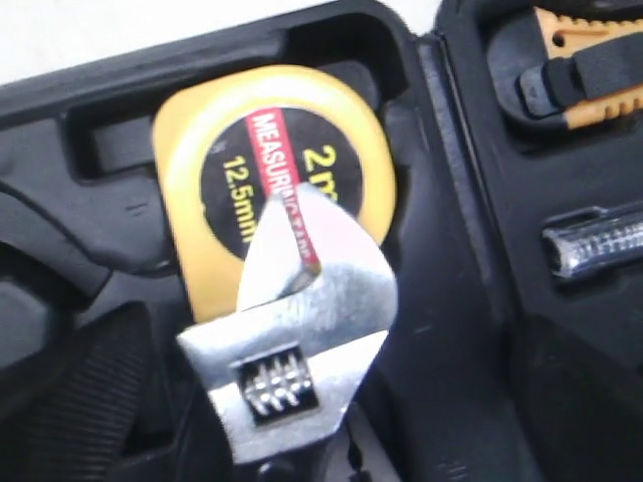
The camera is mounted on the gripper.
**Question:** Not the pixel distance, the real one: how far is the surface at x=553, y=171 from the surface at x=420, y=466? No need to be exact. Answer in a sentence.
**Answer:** I'd say 8 centimetres.

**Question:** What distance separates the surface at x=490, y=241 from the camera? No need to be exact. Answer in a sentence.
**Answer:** That's 13 centimetres.

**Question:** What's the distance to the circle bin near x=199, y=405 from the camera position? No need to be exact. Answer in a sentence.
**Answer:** I can't see the circle bin here.

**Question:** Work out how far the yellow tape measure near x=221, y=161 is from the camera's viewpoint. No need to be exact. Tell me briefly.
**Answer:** Somewhere near 13 centimetres.

